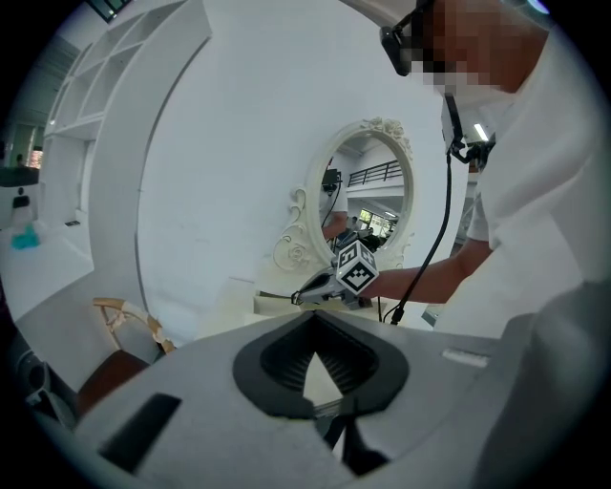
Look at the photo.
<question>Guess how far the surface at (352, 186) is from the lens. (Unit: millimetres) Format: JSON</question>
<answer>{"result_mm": 621}</answer>
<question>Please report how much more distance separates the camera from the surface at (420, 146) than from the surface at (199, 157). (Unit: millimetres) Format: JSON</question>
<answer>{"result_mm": 154}</answer>
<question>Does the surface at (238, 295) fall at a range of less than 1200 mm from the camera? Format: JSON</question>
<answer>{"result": true}</answer>
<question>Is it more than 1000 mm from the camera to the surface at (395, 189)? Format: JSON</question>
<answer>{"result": false}</answer>
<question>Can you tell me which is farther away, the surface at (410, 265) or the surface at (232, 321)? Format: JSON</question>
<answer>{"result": "surface at (410, 265)"}</answer>
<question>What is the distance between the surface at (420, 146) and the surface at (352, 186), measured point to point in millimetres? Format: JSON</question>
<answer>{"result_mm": 521}</answer>
